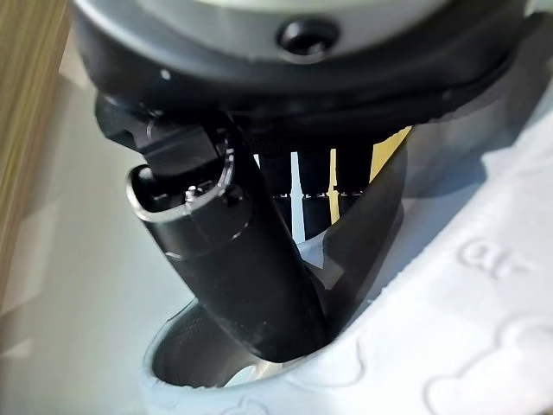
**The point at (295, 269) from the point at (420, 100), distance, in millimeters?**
48 millimeters

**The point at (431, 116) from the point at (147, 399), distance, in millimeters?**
107 millimeters

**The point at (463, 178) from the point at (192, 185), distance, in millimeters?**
67 millimeters

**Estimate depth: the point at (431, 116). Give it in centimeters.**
6 centimeters

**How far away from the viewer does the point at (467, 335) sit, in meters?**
0.05 meters

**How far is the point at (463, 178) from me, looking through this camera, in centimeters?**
7 centimeters

